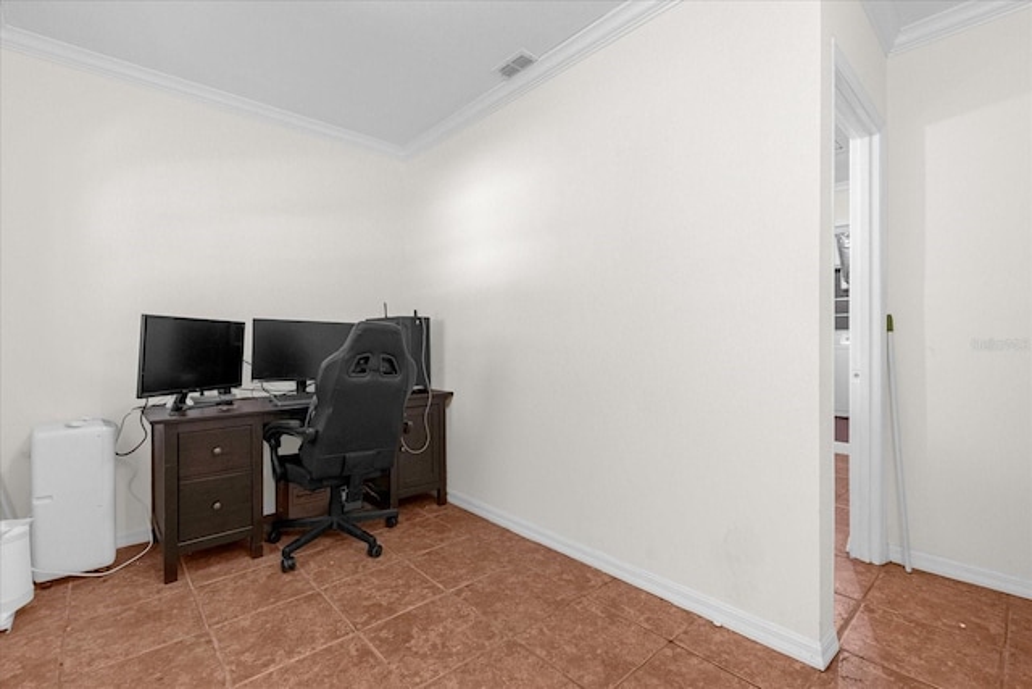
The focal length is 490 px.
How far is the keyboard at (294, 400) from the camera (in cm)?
296.0
